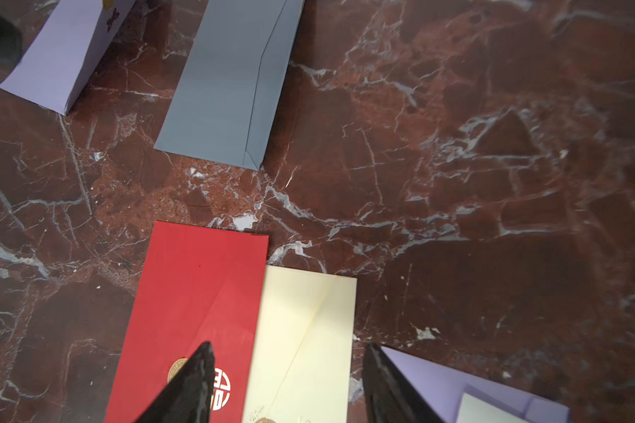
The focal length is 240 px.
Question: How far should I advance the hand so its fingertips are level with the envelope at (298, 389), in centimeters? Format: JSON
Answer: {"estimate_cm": 4}

